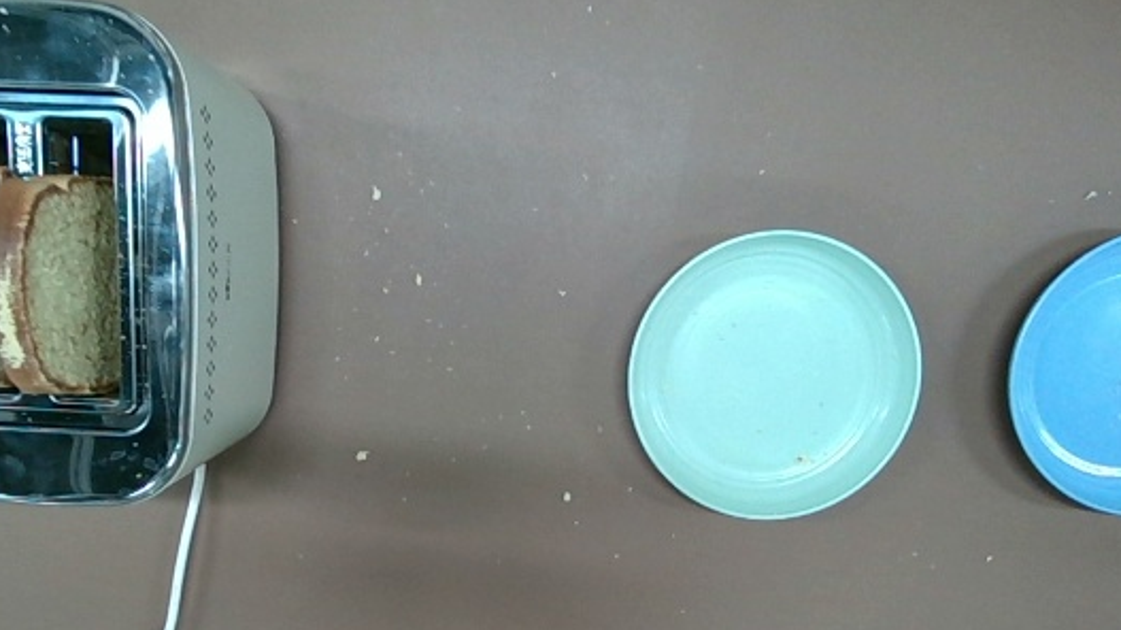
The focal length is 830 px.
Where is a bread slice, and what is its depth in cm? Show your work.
Location: (52, 224)
Edge pixels: (54, 177), (54, 392)
Apparent span = 392 − 177 = 215 px
Physical span ≈ 10.0 cm
Distance = focal length × physical span ÷ apparent span = 830 × 10.0 ÷ 215 = 38.6 cm
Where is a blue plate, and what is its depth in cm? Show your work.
Location: (1081, 352)
Edge pixels: (1079, 258), (1079, 501)
Apparent span = 501 − 258 = 243 px
Physical span ≈ 16.7 cm
Distance = focal length × physical span ÷ apparent span = 830 × 16.7 ÷ 243 = 57.0 cm
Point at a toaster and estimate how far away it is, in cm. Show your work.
Location: (32, 81)
Edge pixels: (77, 1), (77, 501)
Apparent span = 501 − 1 = 500 px
Physical span ≈ 24.2 cm
Distance = focal length × physical span ÷ apparent span = 830 × 24.2 ÷ 500 = 40.2 cm
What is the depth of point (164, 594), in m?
0.618
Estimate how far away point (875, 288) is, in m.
0.550
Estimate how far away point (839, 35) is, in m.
0.538
